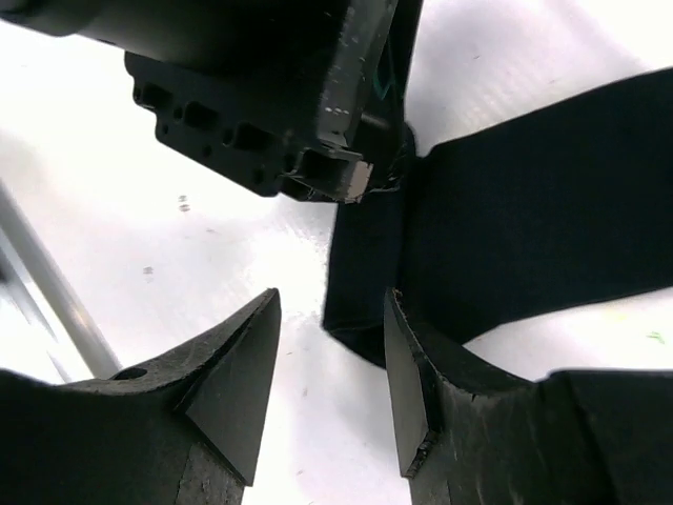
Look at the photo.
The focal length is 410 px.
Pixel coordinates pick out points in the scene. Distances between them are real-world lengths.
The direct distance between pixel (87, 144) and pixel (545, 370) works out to 25.5 centimeters.
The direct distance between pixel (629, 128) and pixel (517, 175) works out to 4.7 centimeters.
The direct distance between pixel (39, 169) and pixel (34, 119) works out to 2.9 centimeters.
